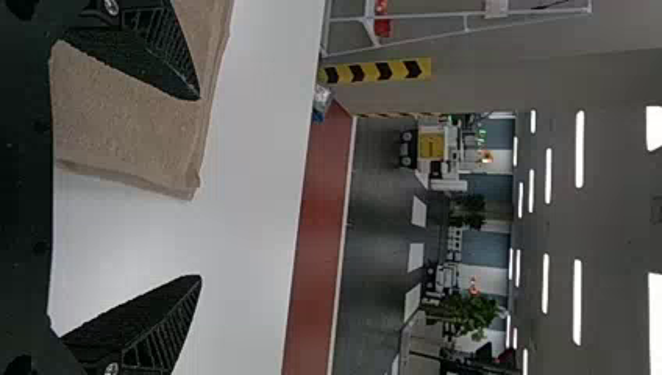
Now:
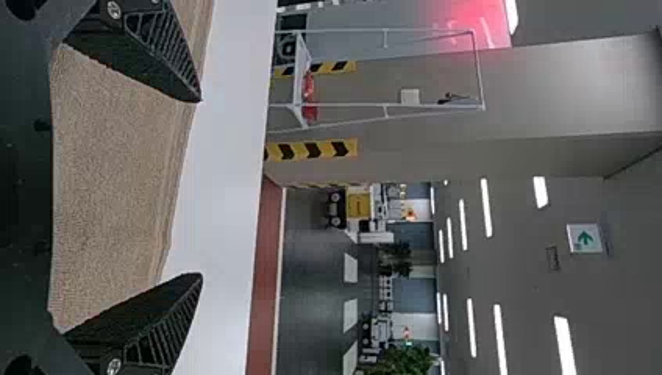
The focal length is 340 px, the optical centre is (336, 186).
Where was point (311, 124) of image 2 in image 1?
[383, 41]
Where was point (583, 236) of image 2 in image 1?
out of view
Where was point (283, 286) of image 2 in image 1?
[350, 214]
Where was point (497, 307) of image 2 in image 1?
[578, 262]
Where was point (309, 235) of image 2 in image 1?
[378, 172]
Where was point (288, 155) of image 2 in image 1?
[358, 77]
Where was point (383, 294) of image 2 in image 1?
[451, 244]
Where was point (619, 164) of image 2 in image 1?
out of view
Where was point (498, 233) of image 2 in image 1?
[592, 183]
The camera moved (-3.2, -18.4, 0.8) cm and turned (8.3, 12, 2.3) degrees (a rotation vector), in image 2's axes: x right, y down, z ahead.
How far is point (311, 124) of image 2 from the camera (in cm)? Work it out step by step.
In image 1: (383, 41)
Lens distortion: small
With the camera's turn undone = (383, 41) rotated by (-8.3, -12, -2.3) degrees = (306, 97)
Disparity in y = 97 − 124 = -27 px
Pixels from centre = 97 − 186 = -89 px
Depth = (focal length × move down − pixels from centre × move ahead) / disparity = (340 × (-18.4) − (-89) × 0.8) / (-27) = (-6256 − (-71.2)) / (-27) = -6184.8 / (-27) = 229.1 cm
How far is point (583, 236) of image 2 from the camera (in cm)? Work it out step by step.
In image 1: out of view, so can't triangulate
Estimated depth ≈ 268.0 cm
